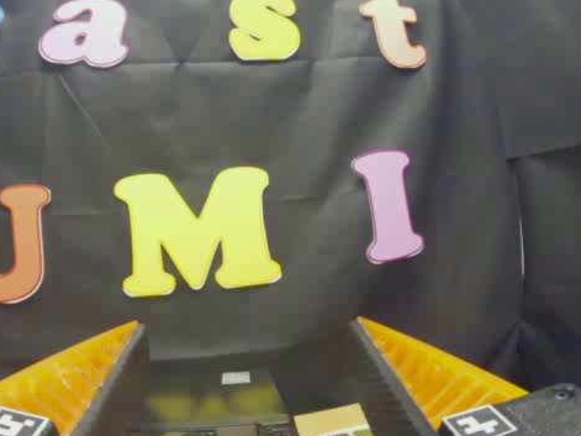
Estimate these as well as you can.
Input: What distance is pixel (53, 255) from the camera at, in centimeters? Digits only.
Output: 73.9
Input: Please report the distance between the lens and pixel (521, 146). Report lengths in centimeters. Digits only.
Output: 99.0
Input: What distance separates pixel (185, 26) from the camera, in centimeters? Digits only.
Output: 85.4
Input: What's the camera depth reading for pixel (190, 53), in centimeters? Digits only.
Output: 85.7
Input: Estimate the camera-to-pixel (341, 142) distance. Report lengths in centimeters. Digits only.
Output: 93.7
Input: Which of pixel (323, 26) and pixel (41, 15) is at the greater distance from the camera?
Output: pixel (323, 26)
